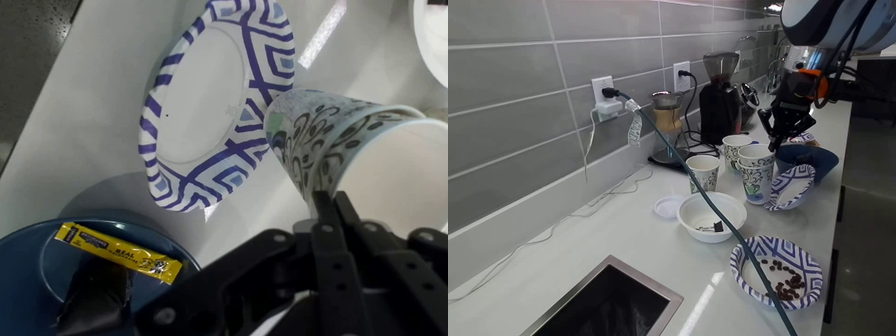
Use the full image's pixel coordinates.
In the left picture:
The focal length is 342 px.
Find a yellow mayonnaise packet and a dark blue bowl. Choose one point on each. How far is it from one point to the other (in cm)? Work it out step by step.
Yellow mayonnaise packet: pixel (118, 254), depth ≈ 30.8 cm
Dark blue bowl: pixel (1, 270), depth ≈ 26.1 cm
Gap in the image plane ≈ 6.8 cm
Depth gap = 30.8 - 26.1 = 4.7 cm
Distance = √(gap in the image plane² + depth gap²) = √(6.8² + 4.7²) = 8.3 cm
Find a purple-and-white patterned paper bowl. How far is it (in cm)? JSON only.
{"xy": [201, 102], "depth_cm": 27.8}
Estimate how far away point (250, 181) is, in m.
0.321
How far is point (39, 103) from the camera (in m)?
0.259
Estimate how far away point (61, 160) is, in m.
0.279
